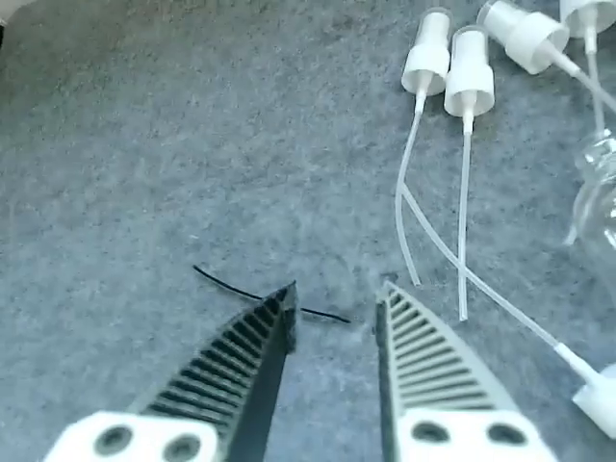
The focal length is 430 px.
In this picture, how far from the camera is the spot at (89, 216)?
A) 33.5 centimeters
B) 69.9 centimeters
A
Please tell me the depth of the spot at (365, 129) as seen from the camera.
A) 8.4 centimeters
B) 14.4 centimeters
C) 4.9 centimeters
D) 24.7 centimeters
D
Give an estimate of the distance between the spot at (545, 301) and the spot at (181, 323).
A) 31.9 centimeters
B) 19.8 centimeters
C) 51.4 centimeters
B
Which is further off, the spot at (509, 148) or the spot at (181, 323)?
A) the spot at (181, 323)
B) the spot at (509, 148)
A
